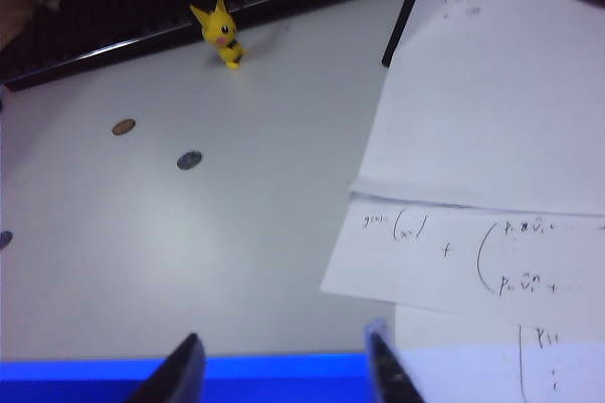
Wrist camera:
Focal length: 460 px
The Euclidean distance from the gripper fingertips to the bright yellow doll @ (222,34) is 35.4 cm.
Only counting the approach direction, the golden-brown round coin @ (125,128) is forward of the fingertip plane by 28.9 cm.
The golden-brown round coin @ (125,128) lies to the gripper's left.
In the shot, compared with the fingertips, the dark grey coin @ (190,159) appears higher.
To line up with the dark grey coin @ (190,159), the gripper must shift left.
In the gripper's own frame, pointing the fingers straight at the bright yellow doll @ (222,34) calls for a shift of 9.1 cm to the left and 3.5 cm down.
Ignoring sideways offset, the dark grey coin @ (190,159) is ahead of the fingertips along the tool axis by 22.8 cm.
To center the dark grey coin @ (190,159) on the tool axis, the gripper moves 9.8 cm to the left and 9.5 cm down.
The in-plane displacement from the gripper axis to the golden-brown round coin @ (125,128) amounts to 17.3 cm to the left and 10.2 cm down.
